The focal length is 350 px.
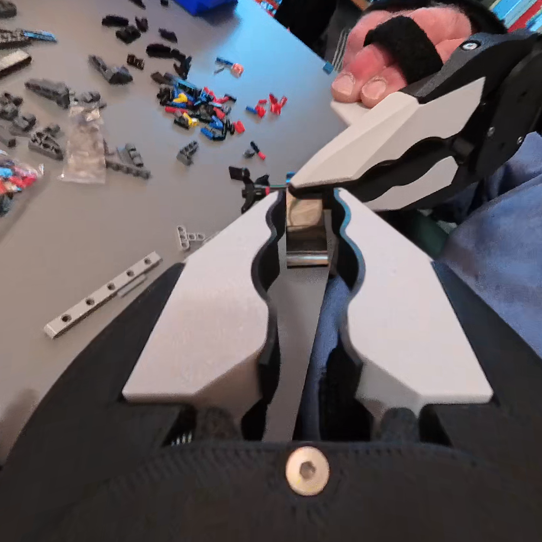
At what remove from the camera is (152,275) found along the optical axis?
0.929 feet

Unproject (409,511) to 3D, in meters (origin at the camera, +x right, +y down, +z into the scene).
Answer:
(0.019, 0.031, 0.048)

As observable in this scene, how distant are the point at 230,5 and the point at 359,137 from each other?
0.616 meters

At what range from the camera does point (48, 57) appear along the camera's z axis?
32.9 cm

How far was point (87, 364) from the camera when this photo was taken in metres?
0.075

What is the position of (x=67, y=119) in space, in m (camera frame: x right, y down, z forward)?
(-0.173, -0.135, 0.310)

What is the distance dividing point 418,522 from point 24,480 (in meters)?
0.056

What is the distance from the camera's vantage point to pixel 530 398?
60 mm

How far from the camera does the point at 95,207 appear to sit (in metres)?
0.286

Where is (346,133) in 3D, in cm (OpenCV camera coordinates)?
(3.4, -6.2, 14.5)

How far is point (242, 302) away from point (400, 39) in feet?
0.488

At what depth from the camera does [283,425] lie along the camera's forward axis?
281mm

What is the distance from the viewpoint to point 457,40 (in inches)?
6.25

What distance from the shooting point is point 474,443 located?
5.6 cm

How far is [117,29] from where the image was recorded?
39.7cm
